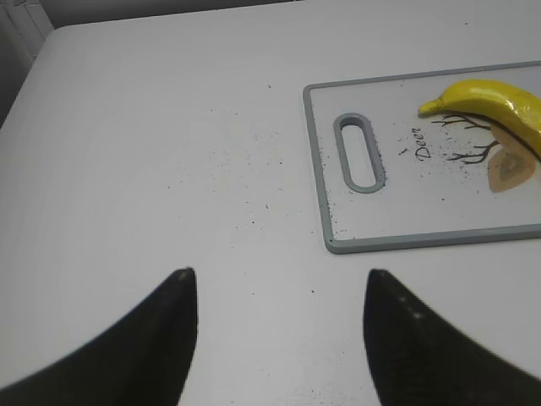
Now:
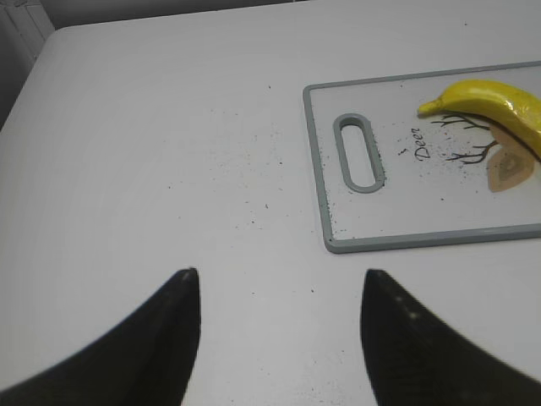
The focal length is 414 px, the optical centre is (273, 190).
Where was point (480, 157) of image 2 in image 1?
[481, 157]
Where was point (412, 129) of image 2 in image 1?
[413, 129]
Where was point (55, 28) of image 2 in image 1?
[54, 27]
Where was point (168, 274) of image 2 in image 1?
[166, 274]
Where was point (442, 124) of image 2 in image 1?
[443, 124]
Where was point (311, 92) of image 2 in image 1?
[311, 92]
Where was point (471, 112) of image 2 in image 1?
[472, 111]
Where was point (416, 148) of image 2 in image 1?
[416, 148]
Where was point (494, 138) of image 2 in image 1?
[494, 138]
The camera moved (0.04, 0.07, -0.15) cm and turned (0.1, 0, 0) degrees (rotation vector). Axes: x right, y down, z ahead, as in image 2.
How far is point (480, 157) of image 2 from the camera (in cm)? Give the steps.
Same point in image 1: (481, 157)
Lens distortion: small
Corrected for the turn = (481, 157) rotated by (-0.1, 0, 0) degrees = (481, 158)
Shift in x = 481 - 480 = 1 px, too small to triangulate
Estimated depth ~ 41.3 cm
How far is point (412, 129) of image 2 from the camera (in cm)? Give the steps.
Same point in image 1: (413, 129)
Lens distortion: small
Corrected for the turn = (413, 129) rotated by (-0.1, 0, 0) degrees = (413, 130)
Shift in x = 413 - 412 = 1 px, too small to triangulate
Estimated depth ~ 44.4 cm
